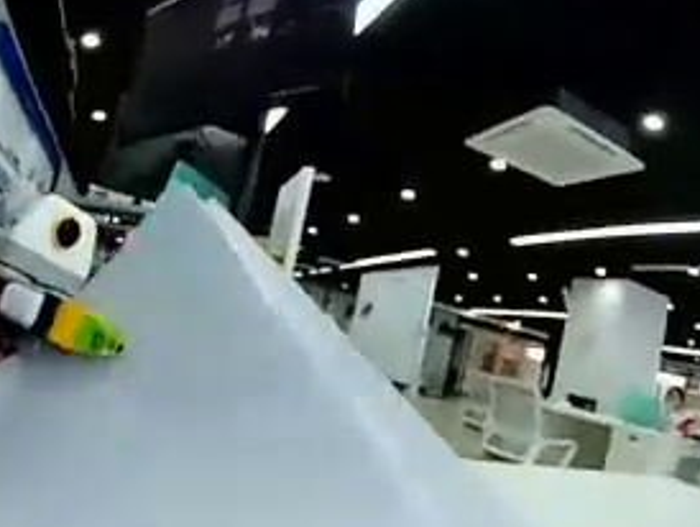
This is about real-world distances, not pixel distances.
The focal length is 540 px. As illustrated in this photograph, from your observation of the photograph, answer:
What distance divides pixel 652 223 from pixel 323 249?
334.9cm

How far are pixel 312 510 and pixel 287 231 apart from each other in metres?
3.665

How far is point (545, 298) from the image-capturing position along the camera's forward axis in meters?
5.717

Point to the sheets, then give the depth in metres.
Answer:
(169, 512), 0.211 metres

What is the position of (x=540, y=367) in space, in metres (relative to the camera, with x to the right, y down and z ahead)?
(2.100, 1.073, 5.595)

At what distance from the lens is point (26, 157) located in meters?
3.889

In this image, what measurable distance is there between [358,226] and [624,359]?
335.7 centimetres

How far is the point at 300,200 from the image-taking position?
12.466ft

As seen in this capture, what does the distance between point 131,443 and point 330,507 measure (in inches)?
4.28

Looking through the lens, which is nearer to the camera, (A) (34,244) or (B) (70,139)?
(A) (34,244)

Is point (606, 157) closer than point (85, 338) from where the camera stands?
No

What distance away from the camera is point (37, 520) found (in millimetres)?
213

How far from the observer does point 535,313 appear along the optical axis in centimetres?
571.1

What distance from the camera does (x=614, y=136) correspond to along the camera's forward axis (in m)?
3.118

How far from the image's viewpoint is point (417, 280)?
2.752 metres

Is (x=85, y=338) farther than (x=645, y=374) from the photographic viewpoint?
No

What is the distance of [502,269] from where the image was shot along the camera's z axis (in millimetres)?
5748

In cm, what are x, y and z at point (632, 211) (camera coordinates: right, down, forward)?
(259.3, -62.2, 455.0)
